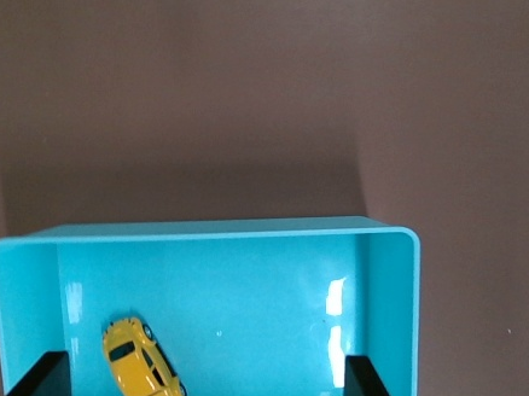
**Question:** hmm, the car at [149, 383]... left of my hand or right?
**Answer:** Left, I think.

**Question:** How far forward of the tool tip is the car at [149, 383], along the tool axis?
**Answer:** 25.0 centimeters forward.

